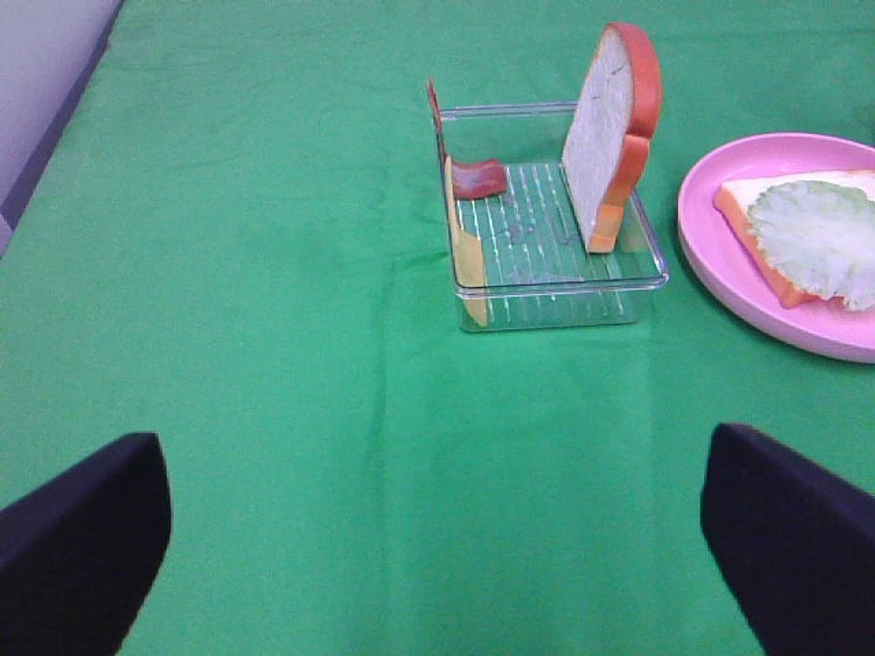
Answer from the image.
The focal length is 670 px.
Input: Could you tell me how far to the left or right the bread slice at (606,151) is from the fingers? Use cm.
Output: 11.8cm to the right
Input: does the gripper need to shift left to line up with the plate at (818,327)
Output: No
Input: Estimate the camera's range to the plate. Use cm.
Output: 43.8cm
